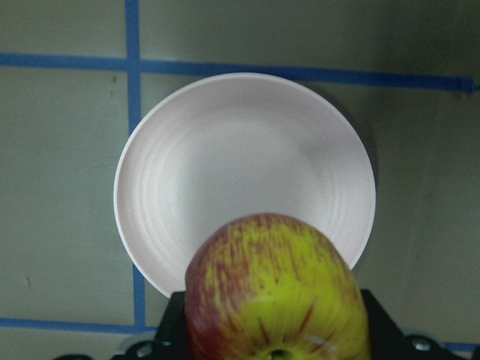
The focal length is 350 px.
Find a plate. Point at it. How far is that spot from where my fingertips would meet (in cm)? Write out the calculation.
Where the fingertips would meet: pixel (268, 305), depth ≈ 16.0 cm
Plate: pixel (237, 145), depth ≈ 27.6 cm
Forward = object depth - fingertip depth = 27.6 - 16.0 = 11.6 cm
Right of the fingertips ≈ -1.7 cm
Down from the fingertips ≈ -8.5 cm
Total distance = √(forward² + right² + down²) = √(11.6² + (-1.7)² + (-8.5)²) = 14.5 cm
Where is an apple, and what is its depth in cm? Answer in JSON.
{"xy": [272, 292], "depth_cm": 11.0}
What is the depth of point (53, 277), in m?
0.313
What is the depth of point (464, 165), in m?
0.281
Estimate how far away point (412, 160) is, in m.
0.281
